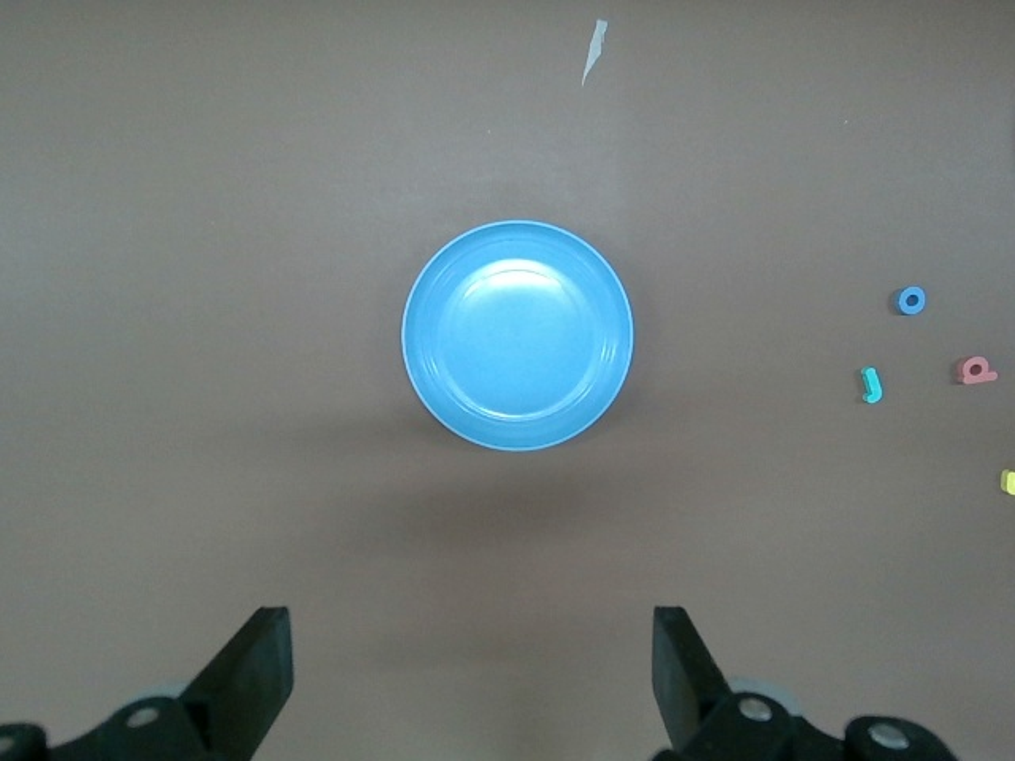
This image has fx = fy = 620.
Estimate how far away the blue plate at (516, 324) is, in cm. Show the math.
Real size ≈ 19.5 cm
Opposite edges: (517, 221), (517, 449)
Apparent size = 449 - 221 = 228 px
Depth = focal length * real size / apparent size = 620 * 19.5 / 228 = 53.0 cm
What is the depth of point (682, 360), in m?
0.558
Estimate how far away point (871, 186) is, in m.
0.539
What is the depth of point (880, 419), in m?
0.573
